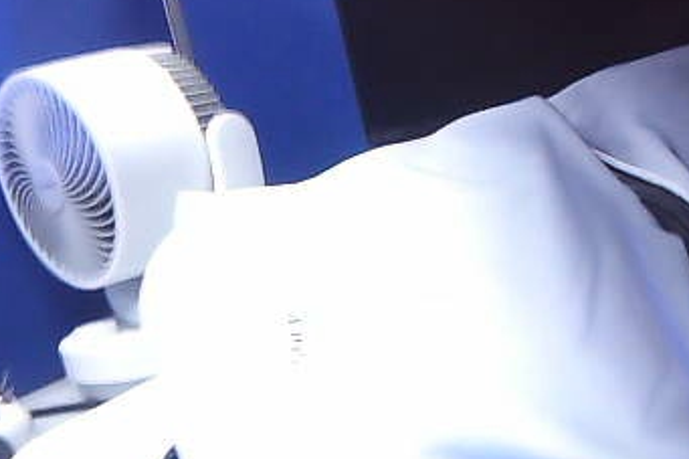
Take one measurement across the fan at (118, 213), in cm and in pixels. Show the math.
Physical span ~ 23.5 cm
Edges: (28, 245), (259, 165)
Span in the image = sqrt((259 - 28)**2 + (245 - 165)**2) = 244 px
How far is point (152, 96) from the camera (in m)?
0.813
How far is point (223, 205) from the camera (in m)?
0.433
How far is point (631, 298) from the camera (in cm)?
30.1
